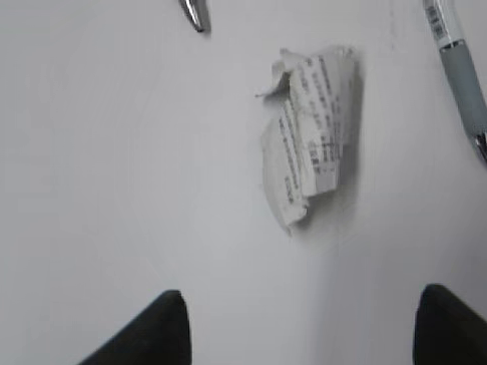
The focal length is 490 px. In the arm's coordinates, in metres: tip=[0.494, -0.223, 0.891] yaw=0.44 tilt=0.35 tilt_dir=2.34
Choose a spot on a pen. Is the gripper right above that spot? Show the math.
Pen: at (452, 62)
Spot straight below the gripper: (325, 254)
Error right in the picture: about 0.054 m
Error up in the picture: about 0.084 m
Picture right, in the arm's axes = (cos(yaw), sin(yaw)) = (cos(0.44), sin(0.44)) = (0.905, 0.426)
Picture up, in the arm's axes = (-sin(yaw), cos(yaw)) = (-0.426, 0.905)
Move = error right * picture right + error up * picture up = 0.054 * (0.905, 0.426) + 0.084 * (-0.426, 0.905) = (0.013, 0.099) m
Goal = tip + move = (0.494, -0.223) + (0.013, 0.099) = (0.507, -0.124) m
Length of the move = sqrt(0.013^2 + 0.099^2) = 0.100 m
Lined up (within 0.02 m)? 0.100 >= 0.02, so no
